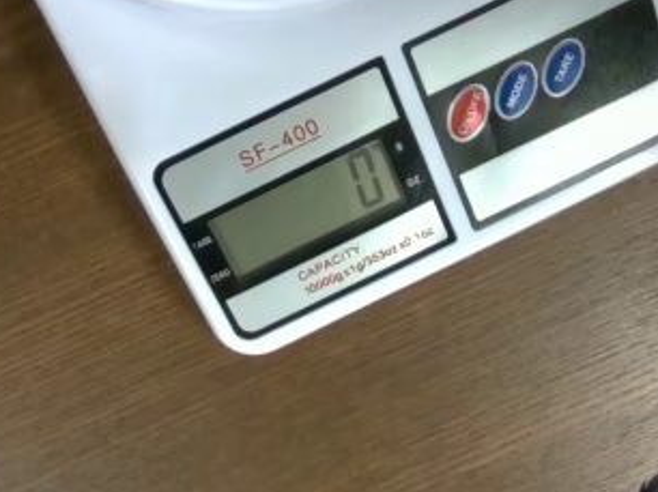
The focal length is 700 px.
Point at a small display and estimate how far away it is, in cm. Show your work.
Position in the image: (345, 190)
Edges: (223, 251), (393, 171)
Span in the image = √((393 − 223)² + (251 − 171)²) = 188 px
Real span ≈ 5.1 cm
Distance from the camera = focal length × real span ÷ span in the image = 700 × 5.1 ÷ 188 = 19.0 cm
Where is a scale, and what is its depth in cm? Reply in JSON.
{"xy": [373, 50], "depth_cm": 18.1}
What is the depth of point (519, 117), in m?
0.191
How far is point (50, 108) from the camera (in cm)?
19.8
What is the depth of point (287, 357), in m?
0.216
